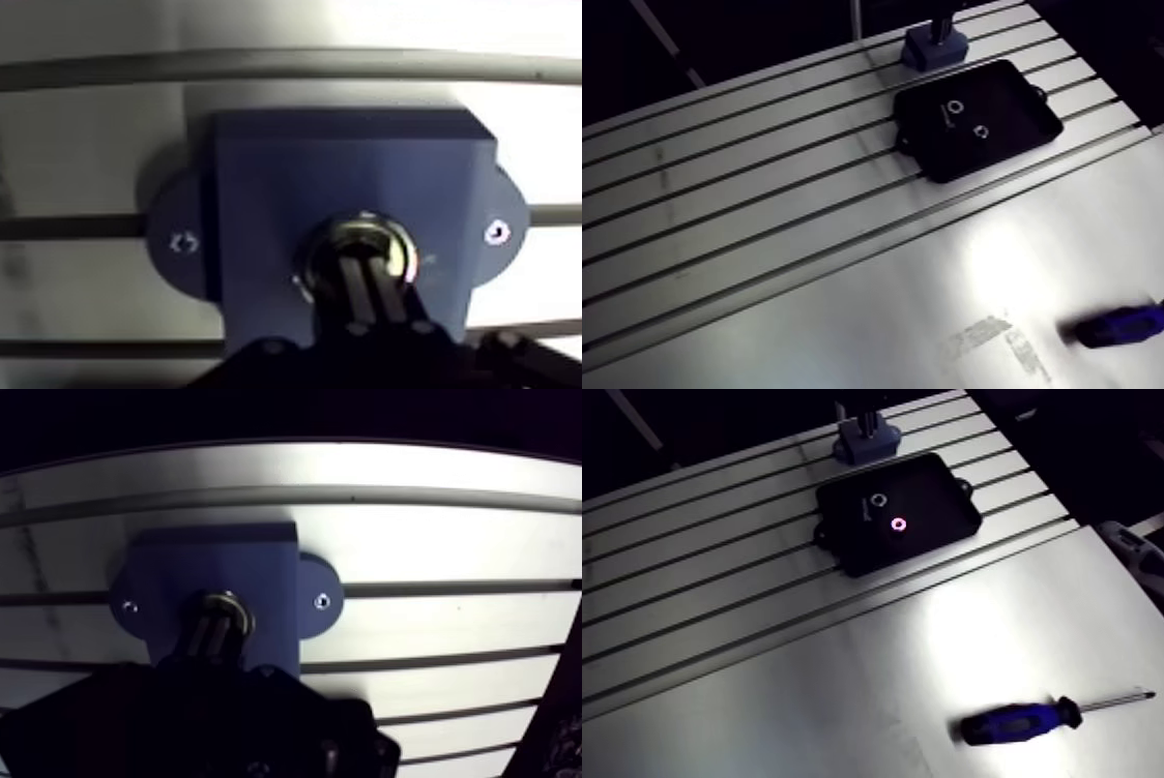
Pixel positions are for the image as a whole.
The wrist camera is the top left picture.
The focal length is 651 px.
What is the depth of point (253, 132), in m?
0.166
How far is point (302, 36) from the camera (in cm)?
17.2
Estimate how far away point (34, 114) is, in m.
0.180
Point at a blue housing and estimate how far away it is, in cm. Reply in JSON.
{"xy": [275, 185], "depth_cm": 16.6}
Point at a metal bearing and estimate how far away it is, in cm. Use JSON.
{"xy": [343, 236], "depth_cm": 17.0}
